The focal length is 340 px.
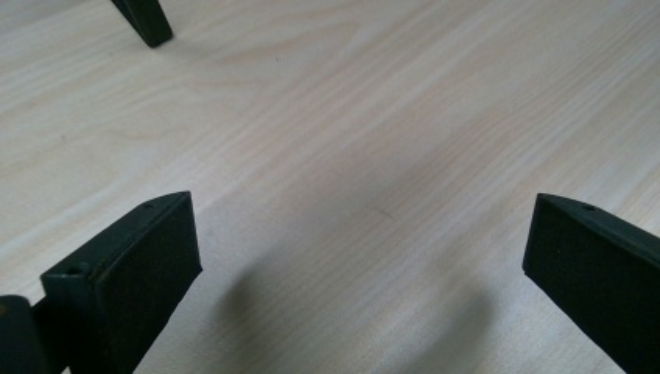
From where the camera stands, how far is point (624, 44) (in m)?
0.21

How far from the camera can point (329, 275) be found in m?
0.14

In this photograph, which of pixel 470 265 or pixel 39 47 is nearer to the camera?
pixel 470 265

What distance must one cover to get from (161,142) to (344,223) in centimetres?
10.4

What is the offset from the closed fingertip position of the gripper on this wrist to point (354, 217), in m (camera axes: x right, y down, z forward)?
(0.001, 0.006, 0.040)

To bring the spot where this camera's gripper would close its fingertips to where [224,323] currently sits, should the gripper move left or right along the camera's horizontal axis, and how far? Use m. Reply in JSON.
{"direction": "left", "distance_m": 0.051}

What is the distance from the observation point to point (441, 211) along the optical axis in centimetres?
15.6

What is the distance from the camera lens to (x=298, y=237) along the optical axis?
5.86 inches

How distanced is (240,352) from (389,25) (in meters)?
0.20

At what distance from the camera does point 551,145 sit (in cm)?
17.3

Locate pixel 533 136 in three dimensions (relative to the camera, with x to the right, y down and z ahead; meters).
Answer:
(0.106, -0.027, 0.175)

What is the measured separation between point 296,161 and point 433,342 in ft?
0.33

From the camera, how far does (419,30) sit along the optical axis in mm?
217

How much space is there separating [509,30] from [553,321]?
0.18 metres

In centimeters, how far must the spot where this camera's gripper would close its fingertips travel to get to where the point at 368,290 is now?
4.3

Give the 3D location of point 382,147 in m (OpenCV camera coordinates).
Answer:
(0.027, -0.021, 0.173)

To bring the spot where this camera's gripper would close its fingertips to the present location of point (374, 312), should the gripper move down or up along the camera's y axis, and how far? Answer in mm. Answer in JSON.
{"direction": "down", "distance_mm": 42}

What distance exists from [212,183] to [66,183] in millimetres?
74

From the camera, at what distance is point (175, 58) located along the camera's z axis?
0.20 meters

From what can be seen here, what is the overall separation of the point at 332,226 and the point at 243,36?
0.459 feet

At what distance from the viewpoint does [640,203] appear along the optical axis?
160 mm

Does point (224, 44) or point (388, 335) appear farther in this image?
point (224, 44)

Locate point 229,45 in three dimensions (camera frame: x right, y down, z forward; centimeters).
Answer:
(-6.2, -8.7, 20.8)

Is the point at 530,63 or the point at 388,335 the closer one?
the point at 388,335

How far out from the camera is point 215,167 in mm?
167
